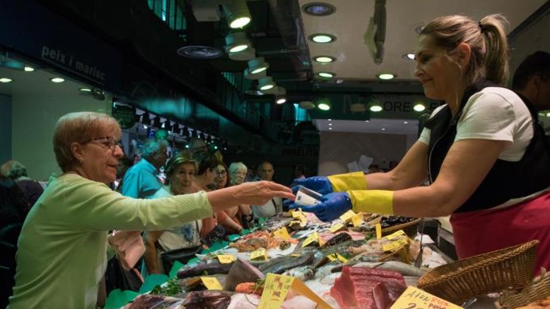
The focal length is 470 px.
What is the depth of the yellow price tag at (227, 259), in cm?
361.5
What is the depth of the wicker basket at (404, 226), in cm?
419.5
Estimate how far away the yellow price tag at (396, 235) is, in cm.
370.7
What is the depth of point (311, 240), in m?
4.410
